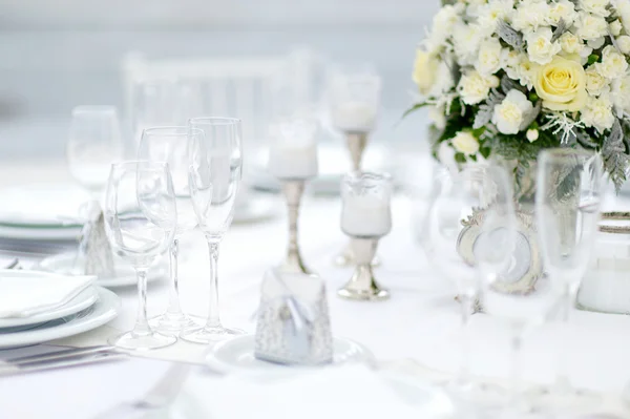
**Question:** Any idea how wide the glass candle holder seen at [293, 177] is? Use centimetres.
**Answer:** 5 cm.

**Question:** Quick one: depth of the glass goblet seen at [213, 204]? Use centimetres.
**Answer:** 146 cm.

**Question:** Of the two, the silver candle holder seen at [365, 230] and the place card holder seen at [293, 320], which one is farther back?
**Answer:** The silver candle holder.

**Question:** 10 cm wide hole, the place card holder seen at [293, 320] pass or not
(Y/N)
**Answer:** Y.

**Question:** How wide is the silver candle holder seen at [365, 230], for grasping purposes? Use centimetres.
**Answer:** 5 cm.

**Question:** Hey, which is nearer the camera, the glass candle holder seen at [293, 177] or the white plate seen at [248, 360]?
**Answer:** The white plate.

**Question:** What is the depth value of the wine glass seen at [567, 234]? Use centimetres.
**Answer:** 130 cm.

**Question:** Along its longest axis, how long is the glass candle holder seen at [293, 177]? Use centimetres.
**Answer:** 18 cm.

